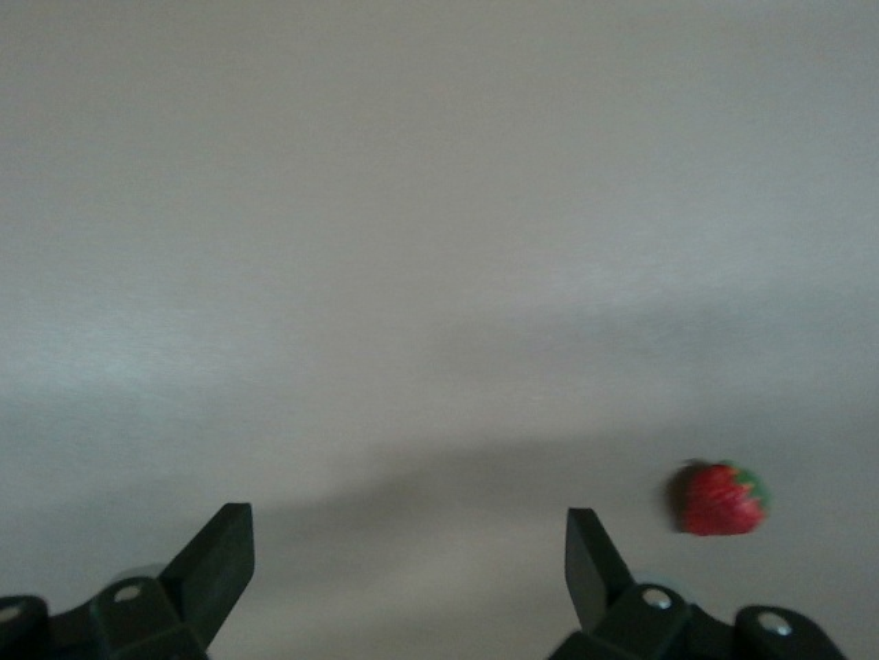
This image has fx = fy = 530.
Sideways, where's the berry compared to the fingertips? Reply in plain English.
Roughly 134mm to the right.
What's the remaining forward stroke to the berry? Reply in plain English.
Estimated 73mm.
